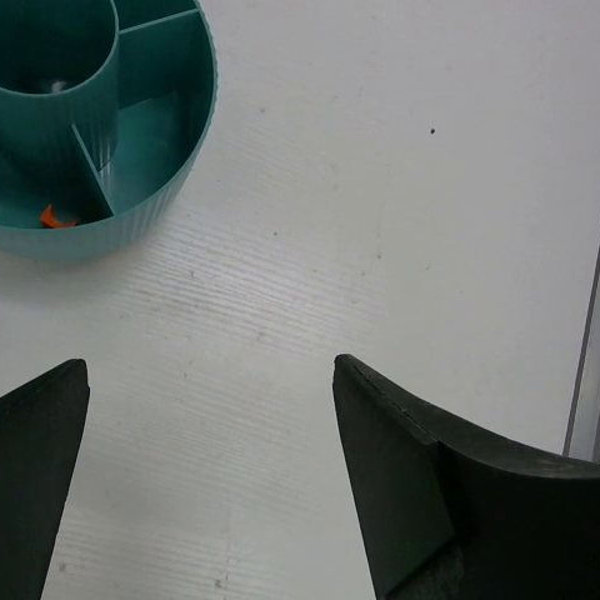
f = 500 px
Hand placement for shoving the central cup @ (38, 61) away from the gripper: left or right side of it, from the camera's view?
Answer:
Right
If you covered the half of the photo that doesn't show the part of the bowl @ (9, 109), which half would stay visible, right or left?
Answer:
Left
